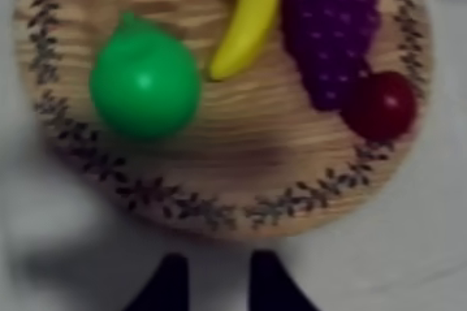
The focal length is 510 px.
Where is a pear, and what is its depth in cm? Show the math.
Location: (145, 85)
Edge pixels: (97, 53), (194, 115)
Apparent size = sqrt((194 - 97)^2 + (115 - 53)^2) = 115 px
True size ≈ 6.5 cm
Distance = focal length * true size / apparent size = 510 * 6.5 / 115 = 28.8 cm
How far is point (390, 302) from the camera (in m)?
0.342
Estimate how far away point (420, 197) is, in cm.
35.7
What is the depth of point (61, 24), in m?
0.304
